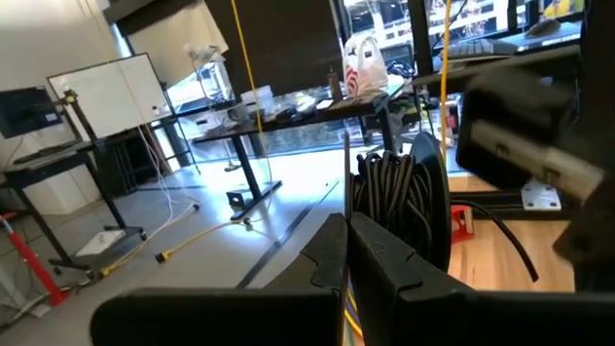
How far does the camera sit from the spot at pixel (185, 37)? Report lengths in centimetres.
roughly 371.5 centimetres
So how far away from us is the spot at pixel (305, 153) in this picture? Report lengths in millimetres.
roughly 3888 millimetres
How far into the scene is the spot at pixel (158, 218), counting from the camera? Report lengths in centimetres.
roughly 334.7 centimetres
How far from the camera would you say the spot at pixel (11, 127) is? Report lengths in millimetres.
roughly 2258 millimetres
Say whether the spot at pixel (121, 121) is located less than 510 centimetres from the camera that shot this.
yes
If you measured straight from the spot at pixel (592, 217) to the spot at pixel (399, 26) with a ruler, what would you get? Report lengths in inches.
roughly 134.5 inches
